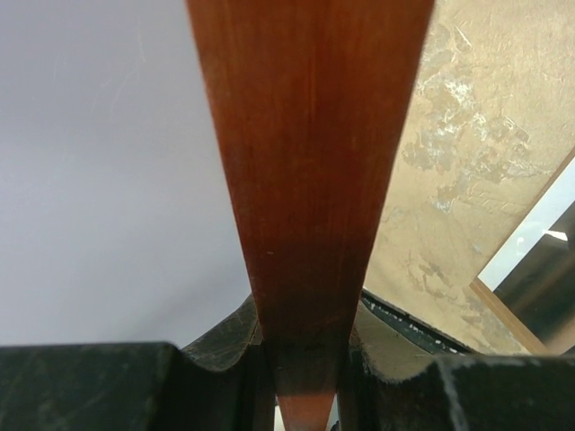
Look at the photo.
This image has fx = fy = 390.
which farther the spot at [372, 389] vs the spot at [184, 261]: spot at [184, 261]
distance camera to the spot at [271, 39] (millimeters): 44
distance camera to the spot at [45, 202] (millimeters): 693
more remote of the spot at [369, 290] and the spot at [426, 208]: spot at [369, 290]
